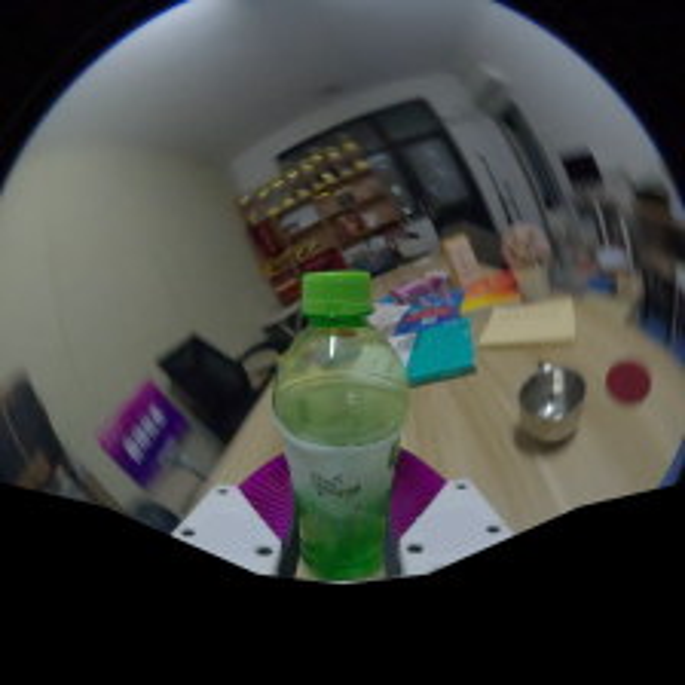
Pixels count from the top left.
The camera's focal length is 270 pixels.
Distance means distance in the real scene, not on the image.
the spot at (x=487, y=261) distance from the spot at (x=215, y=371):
2.49 metres
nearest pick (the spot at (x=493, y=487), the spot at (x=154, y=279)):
The spot at (x=493, y=487)
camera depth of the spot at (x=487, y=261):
2.22 metres
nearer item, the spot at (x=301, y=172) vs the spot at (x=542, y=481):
The spot at (x=542, y=481)
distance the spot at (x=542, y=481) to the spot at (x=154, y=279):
2.18 metres
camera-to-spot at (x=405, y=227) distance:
3.02 metres
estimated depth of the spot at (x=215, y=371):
1.56 metres
